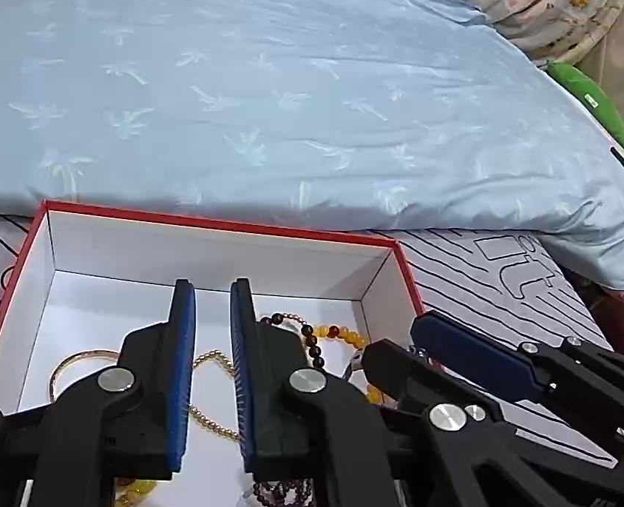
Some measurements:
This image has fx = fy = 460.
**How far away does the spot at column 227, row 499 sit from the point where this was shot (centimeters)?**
The spot at column 227, row 499 sits about 21.7 cm away.

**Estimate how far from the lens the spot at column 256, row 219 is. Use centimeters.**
Somewhere near 33.6 cm.

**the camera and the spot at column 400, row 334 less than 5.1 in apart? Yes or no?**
no

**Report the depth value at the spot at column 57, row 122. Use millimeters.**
The spot at column 57, row 122 sits about 315 mm away.

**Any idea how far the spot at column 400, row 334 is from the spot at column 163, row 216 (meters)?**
Estimated: 0.164 m.

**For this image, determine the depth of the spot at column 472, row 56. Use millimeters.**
It's roughly 854 mm from the lens.

